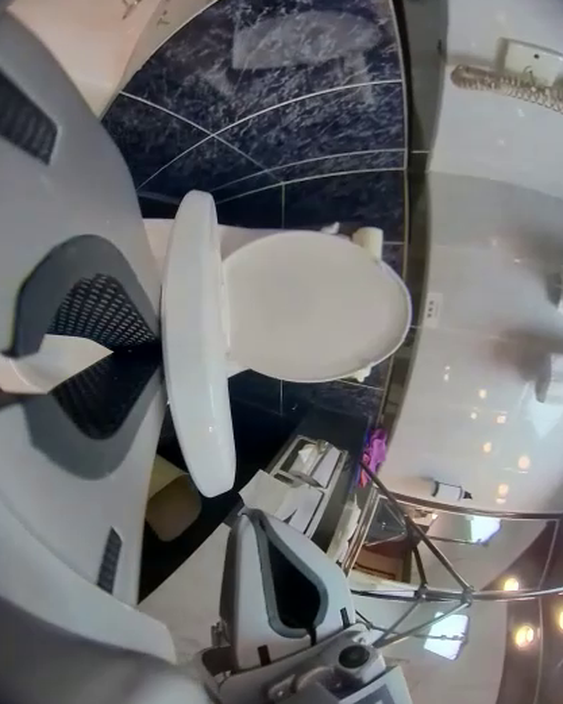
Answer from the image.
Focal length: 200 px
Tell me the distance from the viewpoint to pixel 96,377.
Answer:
Looks like 0.078 metres.
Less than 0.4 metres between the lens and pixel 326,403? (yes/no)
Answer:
no
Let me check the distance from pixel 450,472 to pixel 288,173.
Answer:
I'd say 1.199 metres.
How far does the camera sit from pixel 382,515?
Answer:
Maybe 0.711 metres.
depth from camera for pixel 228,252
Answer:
Roughly 0.480 metres.
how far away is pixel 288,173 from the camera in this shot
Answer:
0.530 metres from the camera.
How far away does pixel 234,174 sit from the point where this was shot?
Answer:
Roughly 0.526 metres.
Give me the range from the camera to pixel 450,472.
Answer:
About 0.583 metres.
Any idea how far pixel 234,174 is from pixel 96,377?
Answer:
Close to 0.739 metres.
